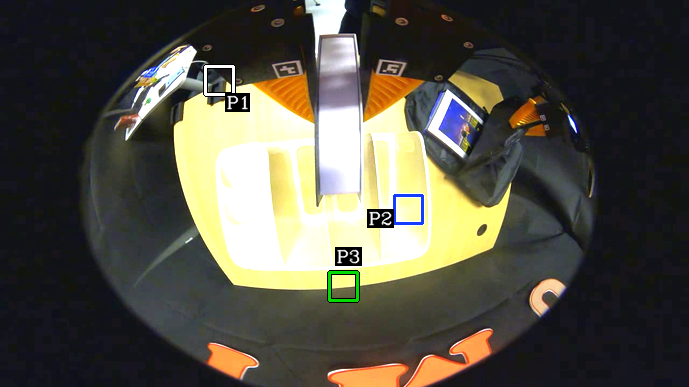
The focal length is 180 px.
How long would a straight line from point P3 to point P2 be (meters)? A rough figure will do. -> The distance is about 0.40 metres.
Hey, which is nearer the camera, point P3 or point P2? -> Point P2 is nearer the lens.
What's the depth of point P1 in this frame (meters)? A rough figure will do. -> About 0.28 metres from the camera.
